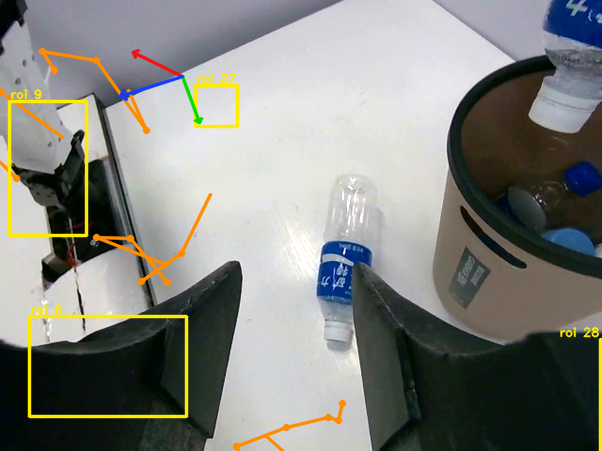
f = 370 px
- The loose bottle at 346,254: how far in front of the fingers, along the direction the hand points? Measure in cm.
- 17.5cm
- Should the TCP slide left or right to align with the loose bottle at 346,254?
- Right
